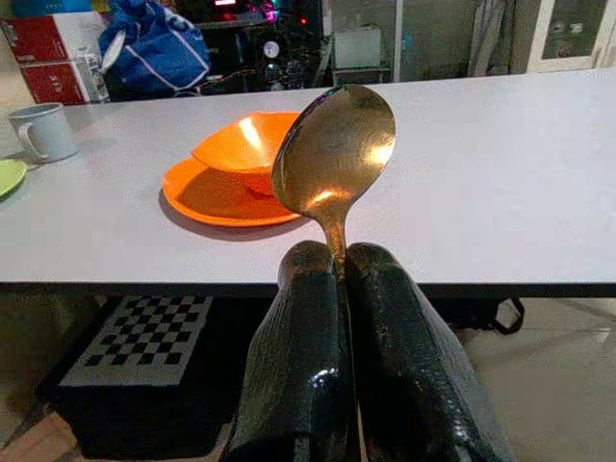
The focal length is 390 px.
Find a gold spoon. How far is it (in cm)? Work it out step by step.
Position in the image: (333, 152)
Endpoints: (305, 216), (365, 87)
Span in the image = sqrt((365 - 305)**2 + (216 - 87)**2) = 142 px
Real span ~ 4.5 cm
Depth = focal length * real span / span in the image = 390 * 4.5 / 142 = 12.4 cm
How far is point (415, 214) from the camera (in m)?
0.374
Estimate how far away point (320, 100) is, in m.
0.123
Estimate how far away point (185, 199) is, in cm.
43.1
